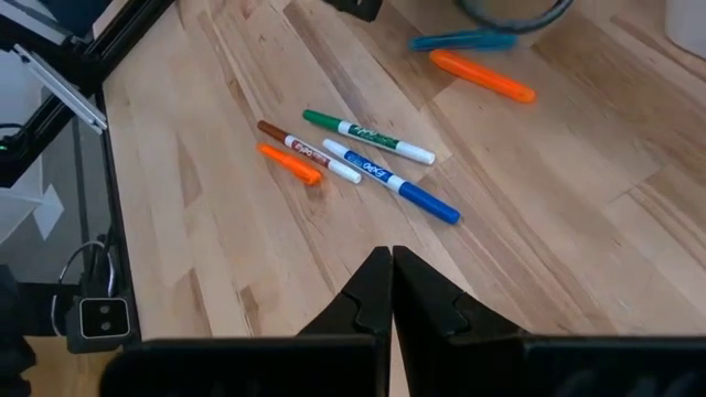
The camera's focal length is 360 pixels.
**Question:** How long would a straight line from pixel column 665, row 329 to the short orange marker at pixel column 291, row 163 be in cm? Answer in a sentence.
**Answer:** Pixel column 665, row 329 and the short orange marker at pixel column 291, row 163 are 27.5 cm apart.

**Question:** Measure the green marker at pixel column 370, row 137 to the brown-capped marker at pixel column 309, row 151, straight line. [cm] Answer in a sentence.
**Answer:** Taking depth into account, the green marker at pixel column 370, row 137 and the brown-capped marker at pixel column 309, row 151 are 6.0 cm apart.

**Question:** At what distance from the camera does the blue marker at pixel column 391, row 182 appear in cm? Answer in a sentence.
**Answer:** The image puts the blue marker at pixel column 391, row 182 at a depth of 26.6 cm.

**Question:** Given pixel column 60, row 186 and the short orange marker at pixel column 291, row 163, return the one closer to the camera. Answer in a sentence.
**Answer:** Looking at pixel column 60, row 186 and the short orange marker at pixel column 291, row 163, the camera sits closer to the short orange marker at pixel column 291, row 163.

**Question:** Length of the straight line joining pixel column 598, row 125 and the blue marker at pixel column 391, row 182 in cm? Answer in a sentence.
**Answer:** Pixel column 598, row 125 and the blue marker at pixel column 391, row 182 are 13.7 cm apart.

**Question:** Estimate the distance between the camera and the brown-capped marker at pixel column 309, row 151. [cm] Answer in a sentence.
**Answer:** The brown-capped marker at pixel column 309, row 151 has a depth from the camera of 31.5 cm.

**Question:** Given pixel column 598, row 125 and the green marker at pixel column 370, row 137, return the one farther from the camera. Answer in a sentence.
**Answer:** Between pixel column 598, row 125 and the green marker at pixel column 370, row 137, the object deeper in the scene is the green marker at pixel column 370, row 137.

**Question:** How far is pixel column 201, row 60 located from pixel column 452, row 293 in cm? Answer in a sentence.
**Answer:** Pixel column 201, row 60 and pixel column 452, row 293 are 48.8 cm apart.

